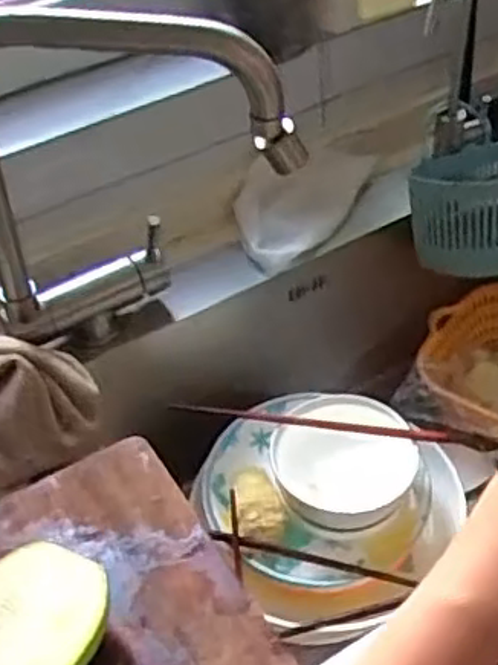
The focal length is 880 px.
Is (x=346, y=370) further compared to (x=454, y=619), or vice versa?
(x=346, y=370)

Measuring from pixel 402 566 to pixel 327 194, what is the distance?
0.38 m

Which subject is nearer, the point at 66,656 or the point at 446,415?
the point at 66,656

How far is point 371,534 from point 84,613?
314 millimetres

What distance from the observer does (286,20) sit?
0.87m

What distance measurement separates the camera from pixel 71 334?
76.6cm

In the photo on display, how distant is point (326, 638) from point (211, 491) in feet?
0.54

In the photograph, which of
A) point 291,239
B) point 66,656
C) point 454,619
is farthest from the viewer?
point 291,239

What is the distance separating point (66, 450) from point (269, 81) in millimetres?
319

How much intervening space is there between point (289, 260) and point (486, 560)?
526 millimetres

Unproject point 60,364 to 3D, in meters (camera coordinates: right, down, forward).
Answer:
(-0.151, 0.026, 0.709)

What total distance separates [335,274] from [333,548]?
27.8 centimetres

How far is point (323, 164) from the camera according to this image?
2.993 feet

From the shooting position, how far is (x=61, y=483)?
0.65m

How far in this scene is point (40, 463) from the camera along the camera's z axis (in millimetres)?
674

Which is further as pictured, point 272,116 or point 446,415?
point 446,415

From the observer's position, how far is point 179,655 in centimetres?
54.4

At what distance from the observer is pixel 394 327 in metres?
0.98

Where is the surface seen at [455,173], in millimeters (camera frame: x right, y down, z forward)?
(215, -165, 910)

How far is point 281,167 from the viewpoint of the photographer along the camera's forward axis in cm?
60.4

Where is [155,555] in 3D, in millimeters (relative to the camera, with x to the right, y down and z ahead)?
(-64, 152, 597)

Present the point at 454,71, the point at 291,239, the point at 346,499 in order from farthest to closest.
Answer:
the point at 454,71
the point at 291,239
the point at 346,499

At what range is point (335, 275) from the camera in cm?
89.0
